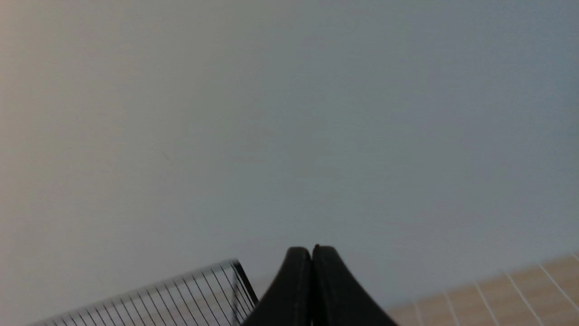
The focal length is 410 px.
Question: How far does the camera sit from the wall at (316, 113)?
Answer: about 54 centimetres

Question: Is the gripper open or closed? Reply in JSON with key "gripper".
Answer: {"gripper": "closed"}

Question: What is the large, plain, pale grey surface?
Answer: a wall

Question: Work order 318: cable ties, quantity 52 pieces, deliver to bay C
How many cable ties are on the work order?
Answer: 52 pieces

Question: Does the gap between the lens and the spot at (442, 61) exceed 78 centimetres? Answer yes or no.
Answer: no

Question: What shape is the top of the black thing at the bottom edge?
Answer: pointed, like a triangle

